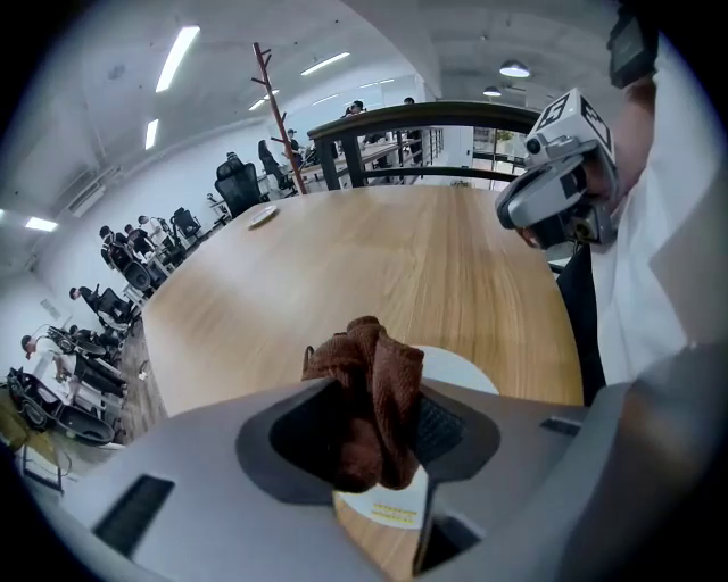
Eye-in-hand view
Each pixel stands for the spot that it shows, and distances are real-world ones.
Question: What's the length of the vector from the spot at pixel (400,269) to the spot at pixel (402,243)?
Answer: 6.9 cm

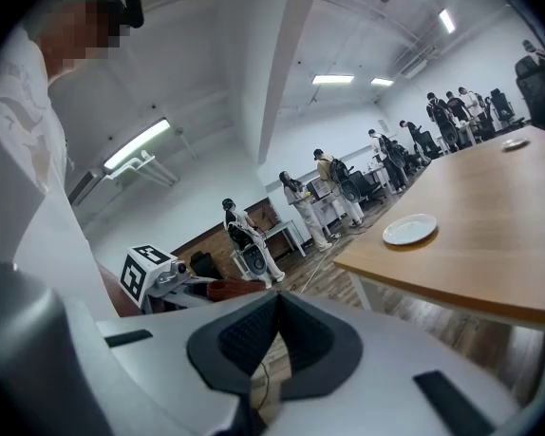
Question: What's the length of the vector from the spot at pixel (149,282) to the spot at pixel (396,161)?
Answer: 390.1 cm

